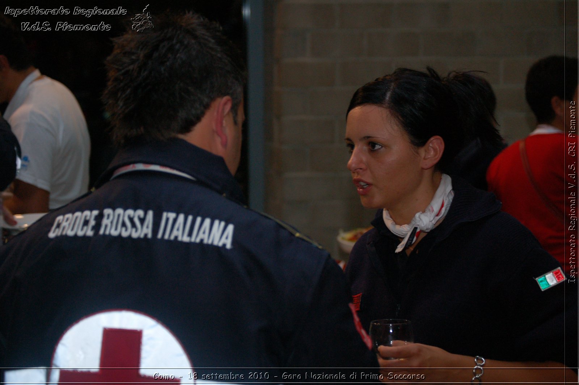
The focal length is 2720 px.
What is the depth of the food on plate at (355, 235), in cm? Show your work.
Endpoints: (340, 234), (370, 227)
True size ~ 8.0 cm
Size in the image = sqrt((370 - 340)**2 + (234 - 227)**2) = 31 px
Distance from the camera = focal length * true size / size in the image = 2720 * 8.0 / 31 = 701.9 cm
